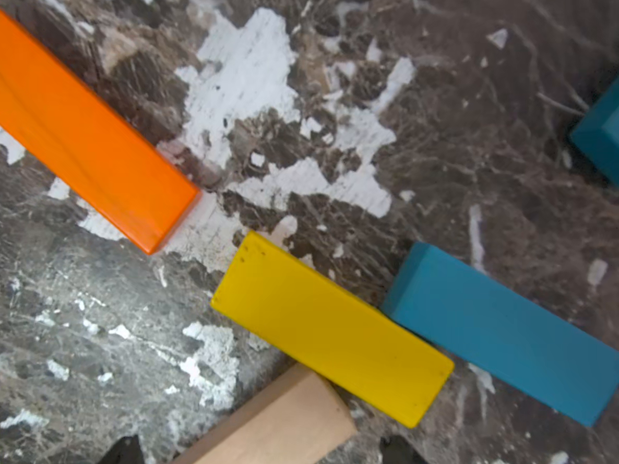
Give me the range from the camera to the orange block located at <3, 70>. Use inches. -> It's roughly 5 in from the lens.
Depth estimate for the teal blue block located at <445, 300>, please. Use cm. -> The camera is 13 cm from the teal blue block located at <445, 300>.
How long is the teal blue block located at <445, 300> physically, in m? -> That's around 0.09 m.
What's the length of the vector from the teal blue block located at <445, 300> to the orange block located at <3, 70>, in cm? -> About 17 cm, straight-line.
